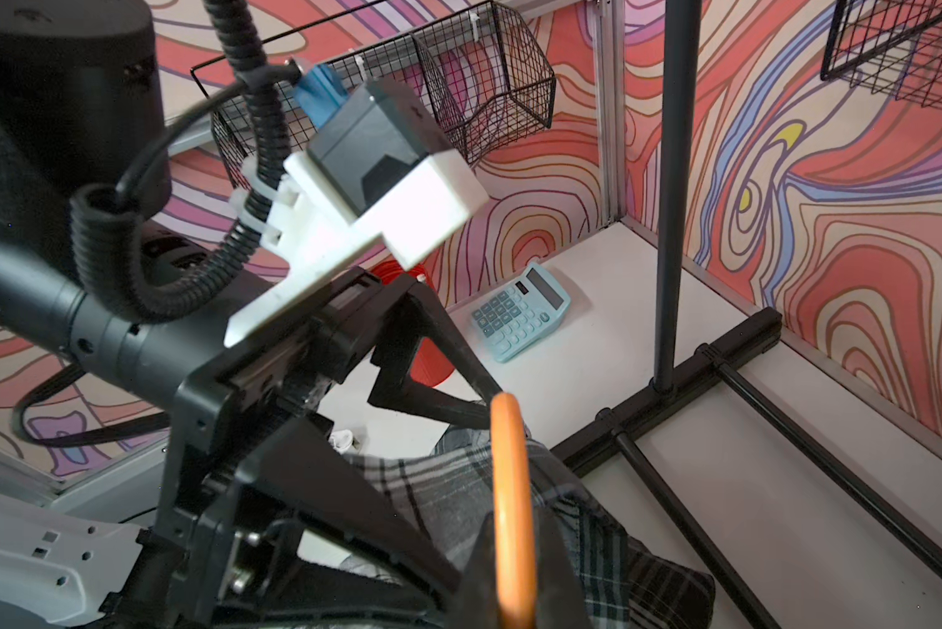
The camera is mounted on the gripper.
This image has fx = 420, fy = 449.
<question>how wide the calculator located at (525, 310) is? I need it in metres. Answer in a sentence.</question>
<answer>The real width of the calculator located at (525, 310) is roughly 0.146 metres.</answer>
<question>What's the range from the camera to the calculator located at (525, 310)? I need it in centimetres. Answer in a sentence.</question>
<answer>From the viewpoint of this photo, the calculator located at (525, 310) is 66.9 centimetres away.</answer>
